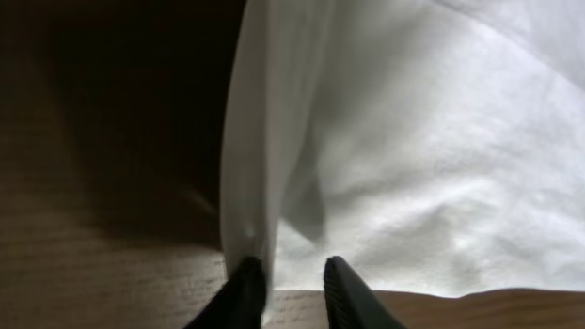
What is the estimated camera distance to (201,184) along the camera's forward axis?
91mm

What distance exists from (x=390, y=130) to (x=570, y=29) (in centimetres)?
7.0

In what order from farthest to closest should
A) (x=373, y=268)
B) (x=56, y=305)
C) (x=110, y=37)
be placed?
(x=373, y=268), (x=56, y=305), (x=110, y=37)

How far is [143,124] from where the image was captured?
81 millimetres

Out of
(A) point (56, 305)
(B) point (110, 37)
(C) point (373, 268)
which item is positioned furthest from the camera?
(C) point (373, 268)

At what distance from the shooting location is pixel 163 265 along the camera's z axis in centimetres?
9.6

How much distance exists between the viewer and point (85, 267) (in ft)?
0.297

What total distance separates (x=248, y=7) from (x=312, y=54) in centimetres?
2.1

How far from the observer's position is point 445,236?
118 millimetres

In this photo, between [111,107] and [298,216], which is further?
[298,216]

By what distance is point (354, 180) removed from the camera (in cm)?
10.1

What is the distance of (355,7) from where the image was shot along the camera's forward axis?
8.3cm

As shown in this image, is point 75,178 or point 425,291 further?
point 425,291

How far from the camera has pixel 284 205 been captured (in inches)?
3.90

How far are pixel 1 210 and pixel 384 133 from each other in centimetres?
11.0

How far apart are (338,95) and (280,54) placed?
0.021 m

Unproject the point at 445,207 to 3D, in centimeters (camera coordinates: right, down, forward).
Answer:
(5.7, 1.6, 11.3)

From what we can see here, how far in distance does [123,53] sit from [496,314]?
19.0 cm

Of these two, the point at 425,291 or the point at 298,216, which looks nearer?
the point at 298,216

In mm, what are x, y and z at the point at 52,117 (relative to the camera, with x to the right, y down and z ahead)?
(-60, -12, 76)

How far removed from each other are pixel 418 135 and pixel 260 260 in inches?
2.67

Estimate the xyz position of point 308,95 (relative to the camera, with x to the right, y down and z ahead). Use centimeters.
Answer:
(0.5, -2.0, 8.9)

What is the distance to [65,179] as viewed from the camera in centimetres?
8.1
